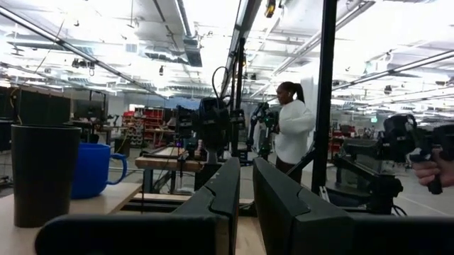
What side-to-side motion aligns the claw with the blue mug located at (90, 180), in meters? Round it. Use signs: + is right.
-0.26
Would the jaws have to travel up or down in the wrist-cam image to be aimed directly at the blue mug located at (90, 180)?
down
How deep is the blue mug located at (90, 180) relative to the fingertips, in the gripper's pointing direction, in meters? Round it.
0.26
